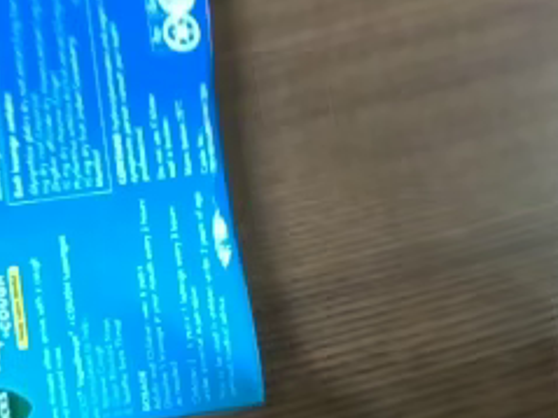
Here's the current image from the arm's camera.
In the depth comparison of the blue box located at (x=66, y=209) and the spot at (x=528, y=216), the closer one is the blue box located at (x=66, y=209).
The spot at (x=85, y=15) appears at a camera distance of 7.1 inches.
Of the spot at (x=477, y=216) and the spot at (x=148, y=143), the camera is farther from the spot at (x=477, y=216).
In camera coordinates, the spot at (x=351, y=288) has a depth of 8.6 inches.
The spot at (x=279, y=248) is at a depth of 8.5 inches.
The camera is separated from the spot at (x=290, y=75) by 8.6 inches.
